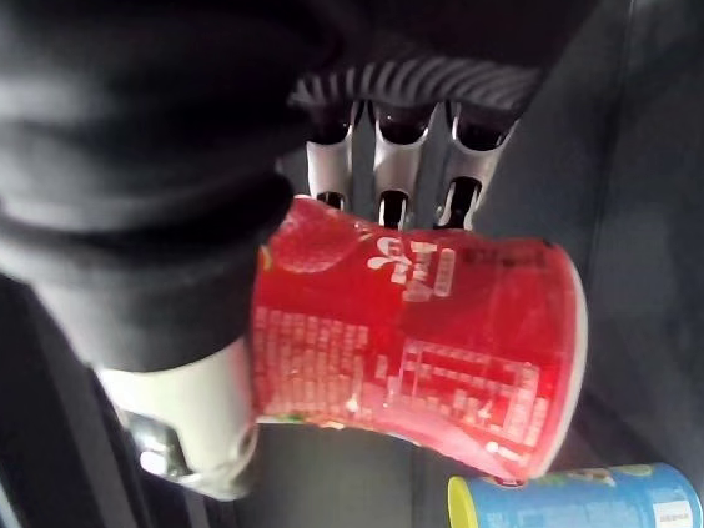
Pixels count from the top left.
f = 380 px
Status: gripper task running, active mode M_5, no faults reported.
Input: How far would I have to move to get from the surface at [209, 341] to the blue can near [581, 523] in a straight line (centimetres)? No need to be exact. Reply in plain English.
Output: Measured point to point, the surface at [209, 341] and the blue can near [581, 523] are 29 centimeters apart.
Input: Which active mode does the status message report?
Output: The status message reports that the active mode is M_5.
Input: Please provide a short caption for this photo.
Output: Robotic hand gripping a red container
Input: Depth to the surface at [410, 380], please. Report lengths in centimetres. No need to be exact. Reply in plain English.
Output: The distance between the camera and the surface at [410, 380] comes out to 9 centimeters.
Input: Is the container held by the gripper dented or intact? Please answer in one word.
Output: Dented
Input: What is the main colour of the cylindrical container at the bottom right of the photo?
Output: The container at the bottom right is mainly blue.
